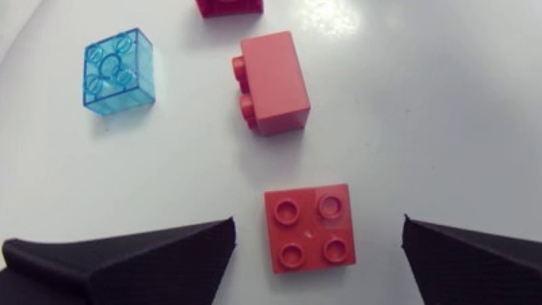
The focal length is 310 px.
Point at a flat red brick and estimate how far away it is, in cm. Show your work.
Position in the image: (308, 227)
Opposite edges: (268, 233), (351, 224)
Size in the image = √((351 - 268)² + (233 - 224)²) = 83 px
Actual size ≈ 3.1 cm
Distance from the camera = focal length · actual size / size in the image = 310 · 3.1 / 83 = 11.6 cm
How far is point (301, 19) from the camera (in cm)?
14.3
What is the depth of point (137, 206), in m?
0.122
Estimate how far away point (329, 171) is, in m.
0.133
